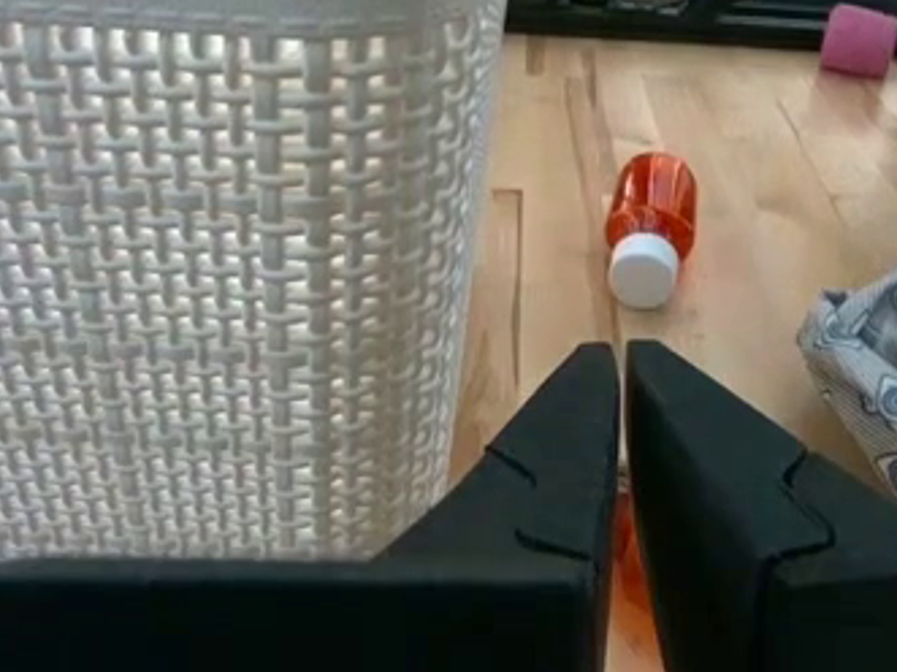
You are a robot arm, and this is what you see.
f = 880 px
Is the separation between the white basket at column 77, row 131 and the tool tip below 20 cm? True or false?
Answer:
True.
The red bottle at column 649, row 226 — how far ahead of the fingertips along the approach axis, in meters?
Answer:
Around 0.279 m forward.
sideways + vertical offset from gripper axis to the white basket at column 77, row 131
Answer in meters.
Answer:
Move the gripper 0.072 m to the left and 0.027 m up.
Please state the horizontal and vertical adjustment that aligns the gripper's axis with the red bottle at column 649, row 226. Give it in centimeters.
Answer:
To center the red bottle at column 649, row 226 on the tool axis, the gripper moves 3.6 cm to the right and 8.4 cm down.
